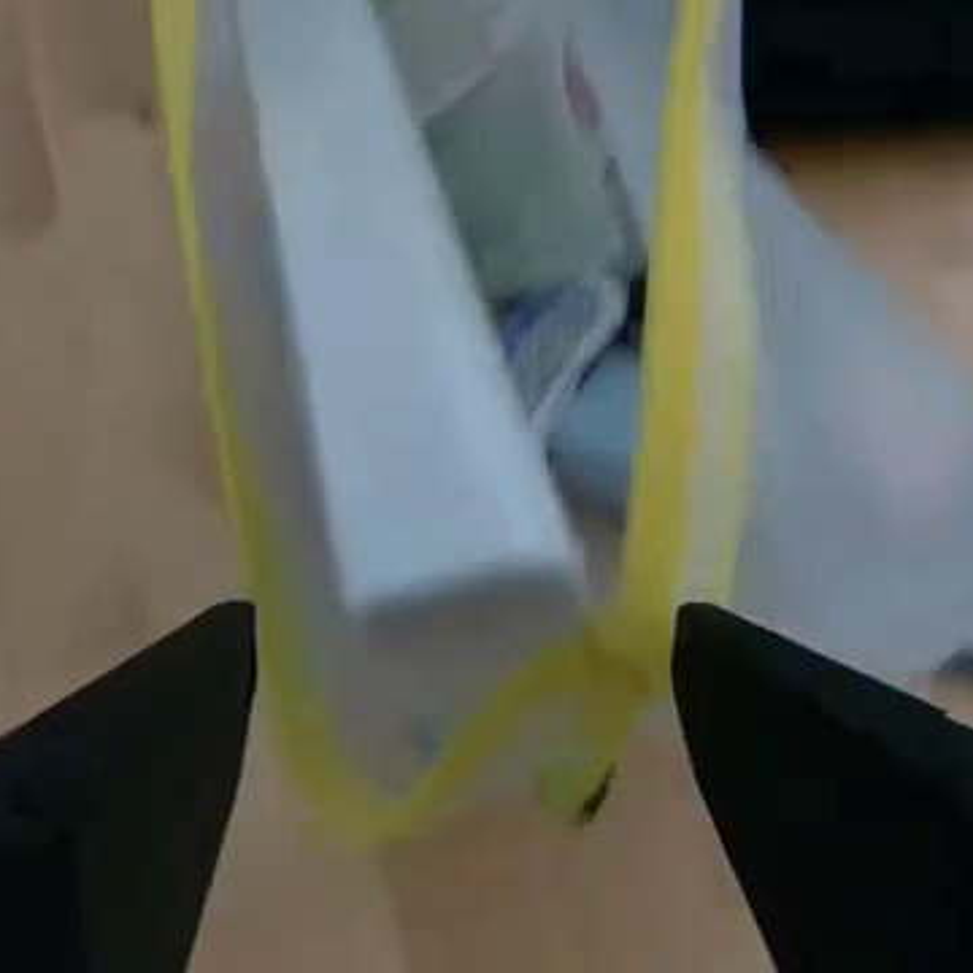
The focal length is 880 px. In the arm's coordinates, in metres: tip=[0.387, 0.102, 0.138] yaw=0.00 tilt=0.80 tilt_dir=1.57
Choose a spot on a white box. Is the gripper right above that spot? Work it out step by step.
White box: pixel (395, 406)
Spot straight below the gripper: (445, 686)
Error right in the picture ≈ -0.007 m
Error up in the picture ≈ 0.039 m
Picture right, in the arm's axes = (cos(yaw), sin(yaw)) = (cos(0.00), sin(0.00)) = (1.000, 0.000)
Picture up, in the arm's axes = (-sin(yaw), cos(yaw)) = (0.000, 1.000)
Move = error right * picture right + error up * picture up = -0.007 * (1.000, 0.000) + 0.039 * (0.000, 1.000) = (-0.007, 0.039) m
New position = tip + move = (0.387, 0.102) + (-0.007, 0.039) = (0.380, 0.141) m
Length of the move = sqrt((-0.007)^2 + 0.039^2) = 0.040 m
Lined up (within 0.02 m)? 0.040 >= 0.02, so no
